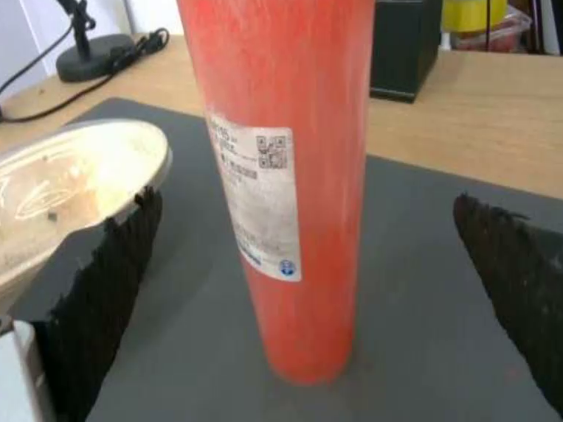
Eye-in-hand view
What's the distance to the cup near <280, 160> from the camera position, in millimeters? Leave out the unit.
135
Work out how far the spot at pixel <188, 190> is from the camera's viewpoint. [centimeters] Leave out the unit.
35.6
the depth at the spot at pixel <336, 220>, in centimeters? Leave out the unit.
15.3
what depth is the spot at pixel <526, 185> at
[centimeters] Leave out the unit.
29.5
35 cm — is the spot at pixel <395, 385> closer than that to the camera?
Yes
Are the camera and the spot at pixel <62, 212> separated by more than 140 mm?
Yes
